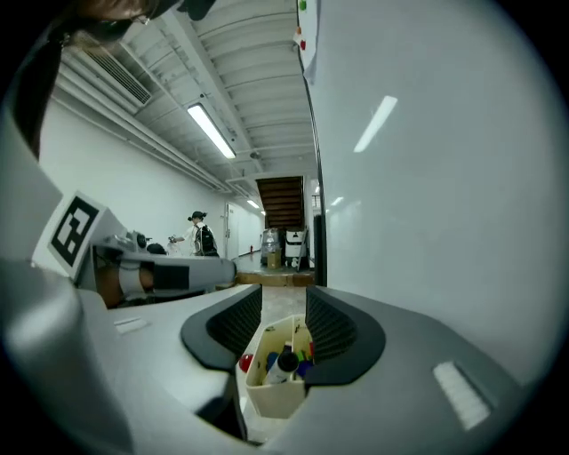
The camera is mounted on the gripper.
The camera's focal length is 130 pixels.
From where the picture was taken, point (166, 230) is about 185 cm away.
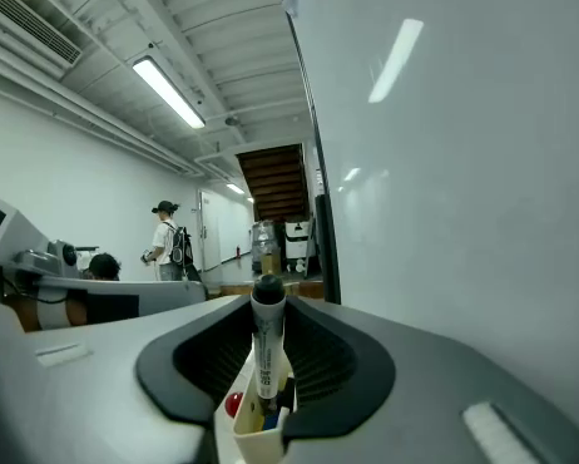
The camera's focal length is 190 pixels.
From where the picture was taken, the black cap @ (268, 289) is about 10 cm away.
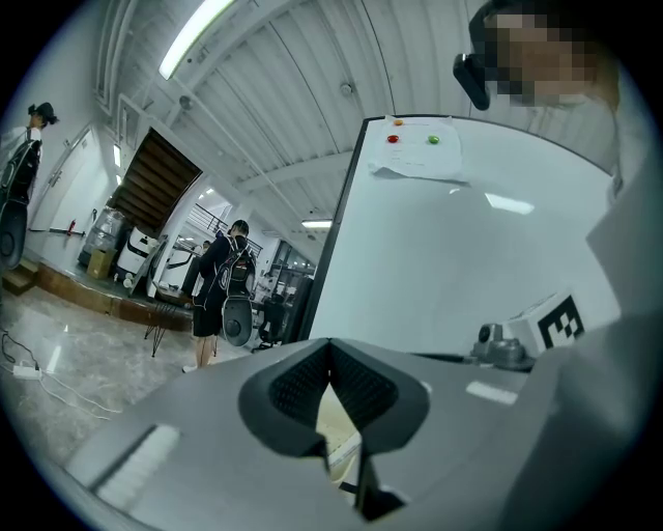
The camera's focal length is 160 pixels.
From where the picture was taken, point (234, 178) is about 219 cm away.
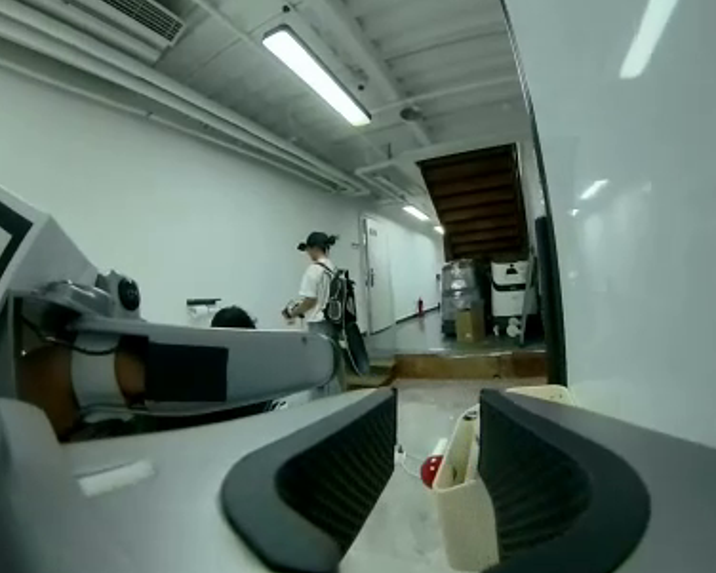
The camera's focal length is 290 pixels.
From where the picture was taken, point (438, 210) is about 348 cm away.
